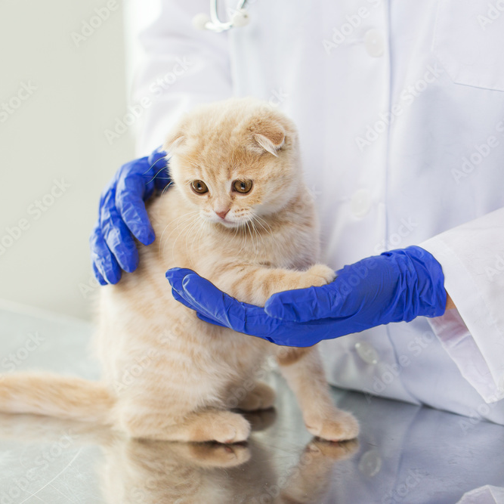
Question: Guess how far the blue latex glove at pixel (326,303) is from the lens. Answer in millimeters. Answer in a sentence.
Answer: The depth of the blue latex glove at pixel (326,303) is 610 mm.

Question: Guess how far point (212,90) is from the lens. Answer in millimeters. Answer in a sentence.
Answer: The depth of point (212,90) is 841 mm.

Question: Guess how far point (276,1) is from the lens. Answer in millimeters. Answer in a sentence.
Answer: The depth of point (276,1) is 749 mm.

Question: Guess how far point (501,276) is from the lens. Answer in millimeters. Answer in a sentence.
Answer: The depth of point (501,276) is 621 mm.

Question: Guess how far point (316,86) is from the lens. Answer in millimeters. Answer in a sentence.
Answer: The depth of point (316,86) is 739 mm.

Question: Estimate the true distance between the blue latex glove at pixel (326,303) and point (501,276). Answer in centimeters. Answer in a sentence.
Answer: A string stretched from the blue latex glove at pixel (326,303) to point (501,276) would measure 13.4 cm.

